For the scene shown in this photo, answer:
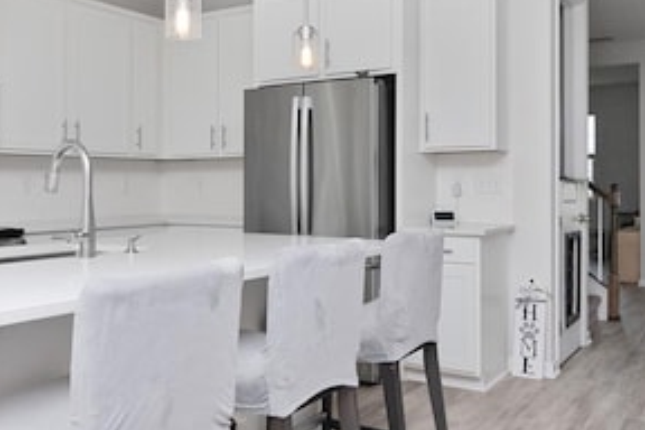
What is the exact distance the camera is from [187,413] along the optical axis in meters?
1.52

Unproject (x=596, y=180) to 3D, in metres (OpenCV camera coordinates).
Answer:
(3.77, -0.51, 11.01)

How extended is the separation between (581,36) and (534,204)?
1.49 m

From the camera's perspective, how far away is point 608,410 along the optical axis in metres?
3.87

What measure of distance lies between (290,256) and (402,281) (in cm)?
73

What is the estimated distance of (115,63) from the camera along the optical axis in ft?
16.4

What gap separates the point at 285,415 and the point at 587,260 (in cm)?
436

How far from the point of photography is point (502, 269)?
4.57 m

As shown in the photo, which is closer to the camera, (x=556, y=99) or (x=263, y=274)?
(x=263, y=274)

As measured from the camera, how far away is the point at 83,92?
189 inches

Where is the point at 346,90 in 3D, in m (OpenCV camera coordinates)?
(0.12, -0.70, 4.28)

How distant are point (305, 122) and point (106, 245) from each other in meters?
1.91

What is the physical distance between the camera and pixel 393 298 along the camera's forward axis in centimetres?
251

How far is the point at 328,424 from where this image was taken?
9.67ft

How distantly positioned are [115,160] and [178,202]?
0.65 meters

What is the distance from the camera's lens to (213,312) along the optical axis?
155 cm

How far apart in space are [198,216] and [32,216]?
130 cm

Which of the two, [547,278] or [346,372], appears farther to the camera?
[547,278]

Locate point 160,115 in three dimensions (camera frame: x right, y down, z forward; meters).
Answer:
(-1.21, -0.74, 5.49)

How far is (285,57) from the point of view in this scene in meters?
4.66
